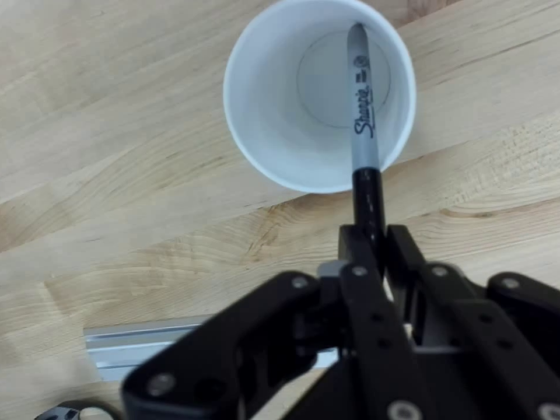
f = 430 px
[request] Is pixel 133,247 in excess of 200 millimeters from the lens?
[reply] yes
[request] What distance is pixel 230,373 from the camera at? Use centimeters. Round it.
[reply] approx. 9 centimeters
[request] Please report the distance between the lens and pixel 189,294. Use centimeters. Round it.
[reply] approx. 40 centimeters
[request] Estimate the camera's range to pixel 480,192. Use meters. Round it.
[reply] approx. 0.29 meters
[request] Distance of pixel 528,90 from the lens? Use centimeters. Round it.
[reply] approx. 26 centimeters
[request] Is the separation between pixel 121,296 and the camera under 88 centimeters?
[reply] yes
